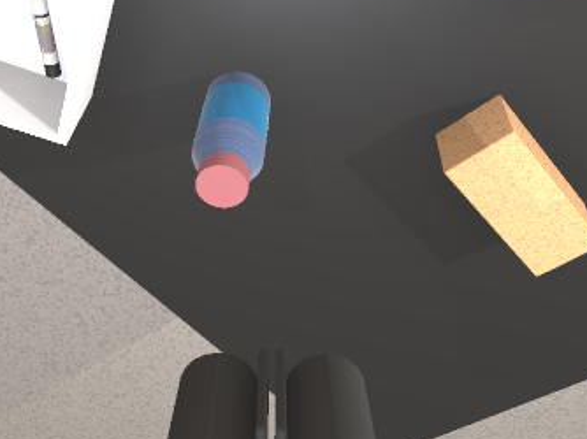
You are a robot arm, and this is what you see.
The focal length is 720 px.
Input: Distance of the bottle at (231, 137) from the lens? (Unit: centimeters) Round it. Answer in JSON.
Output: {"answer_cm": 41}
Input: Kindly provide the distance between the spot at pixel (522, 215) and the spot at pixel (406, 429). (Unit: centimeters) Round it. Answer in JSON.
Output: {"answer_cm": 31}
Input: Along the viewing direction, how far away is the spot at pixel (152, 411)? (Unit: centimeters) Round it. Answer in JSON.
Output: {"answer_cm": 181}
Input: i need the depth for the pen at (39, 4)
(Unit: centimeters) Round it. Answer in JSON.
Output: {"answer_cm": 43}
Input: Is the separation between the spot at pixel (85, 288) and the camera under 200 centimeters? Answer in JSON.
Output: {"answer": true}
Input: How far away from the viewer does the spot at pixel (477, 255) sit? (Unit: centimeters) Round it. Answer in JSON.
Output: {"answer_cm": 56}
